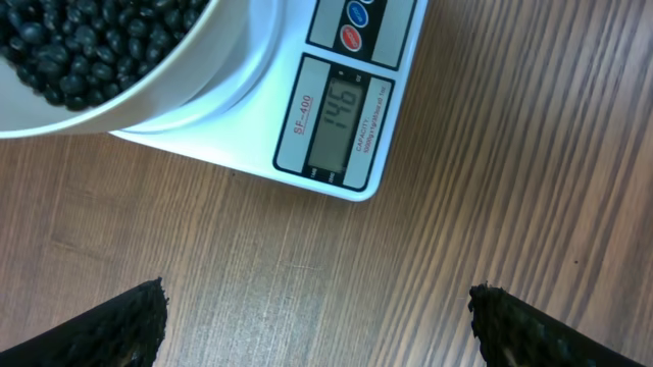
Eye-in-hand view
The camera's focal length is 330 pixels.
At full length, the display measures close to 5 cm.
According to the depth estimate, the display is 19 cm from the camera.
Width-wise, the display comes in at 2 cm.
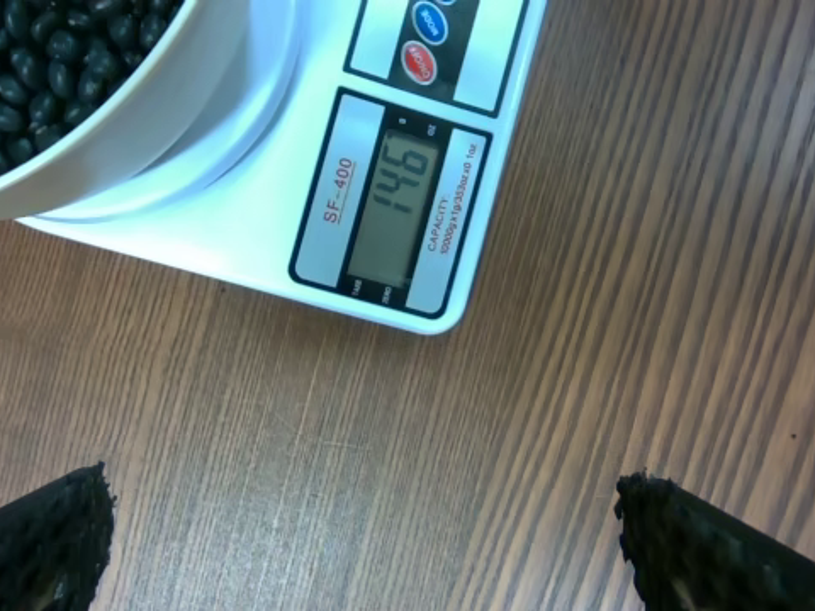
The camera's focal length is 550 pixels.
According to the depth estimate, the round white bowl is 12 cm from the camera.
